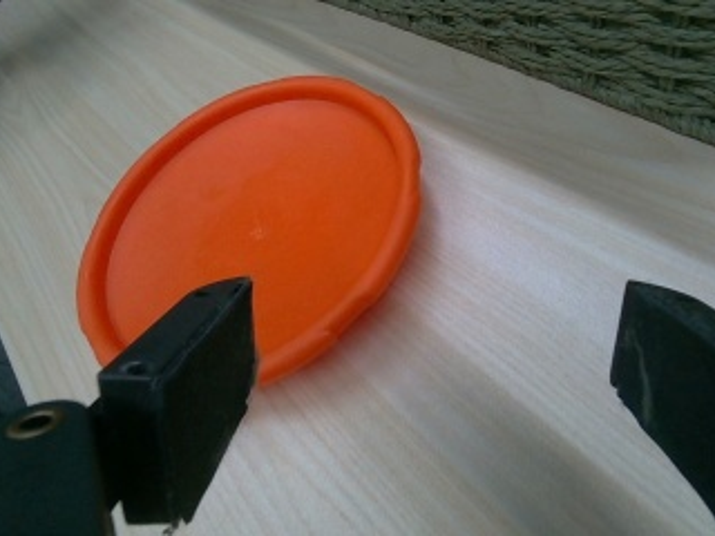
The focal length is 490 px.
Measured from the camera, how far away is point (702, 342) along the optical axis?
0.228 ft

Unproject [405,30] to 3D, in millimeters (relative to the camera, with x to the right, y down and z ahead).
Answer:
(25, -124, 252)

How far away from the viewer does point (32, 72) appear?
0.385m

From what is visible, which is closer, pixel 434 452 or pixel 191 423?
pixel 191 423

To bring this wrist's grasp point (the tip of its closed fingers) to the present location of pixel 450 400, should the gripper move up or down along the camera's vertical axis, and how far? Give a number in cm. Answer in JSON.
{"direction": "down", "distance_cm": 3.5}

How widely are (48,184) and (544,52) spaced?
0.282 meters

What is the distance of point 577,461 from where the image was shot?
13.1cm

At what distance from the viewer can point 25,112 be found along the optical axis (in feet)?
1.167

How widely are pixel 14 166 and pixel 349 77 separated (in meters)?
0.230

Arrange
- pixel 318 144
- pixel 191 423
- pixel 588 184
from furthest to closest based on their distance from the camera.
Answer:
pixel 318 144
pixel 588 184
pixel 191 423

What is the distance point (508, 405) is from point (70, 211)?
0.253 m

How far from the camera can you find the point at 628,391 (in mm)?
88

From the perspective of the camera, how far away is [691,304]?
7.8 cm

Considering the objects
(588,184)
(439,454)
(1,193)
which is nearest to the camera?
(439,454)

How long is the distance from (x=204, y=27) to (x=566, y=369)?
31.3 centimetres

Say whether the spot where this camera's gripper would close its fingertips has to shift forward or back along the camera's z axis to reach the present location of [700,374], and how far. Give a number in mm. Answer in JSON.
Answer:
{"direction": "back", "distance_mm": 42}

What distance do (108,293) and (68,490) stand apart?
17.7 cm

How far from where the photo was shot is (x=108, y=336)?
7.61 inches

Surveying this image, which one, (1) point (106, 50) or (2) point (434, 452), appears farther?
(1) point (106, 50)

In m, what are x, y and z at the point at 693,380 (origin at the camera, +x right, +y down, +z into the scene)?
(0.052, 0.017, 0.071)

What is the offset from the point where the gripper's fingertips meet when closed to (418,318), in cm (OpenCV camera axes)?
(0.6, 1.1, 5.8)

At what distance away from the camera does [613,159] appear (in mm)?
172

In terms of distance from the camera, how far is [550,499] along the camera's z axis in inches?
5.09

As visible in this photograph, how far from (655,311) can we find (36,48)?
48.7 cm

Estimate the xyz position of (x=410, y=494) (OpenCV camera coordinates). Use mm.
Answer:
(16, 67, 143)

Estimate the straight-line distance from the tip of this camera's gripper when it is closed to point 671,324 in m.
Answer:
0.050
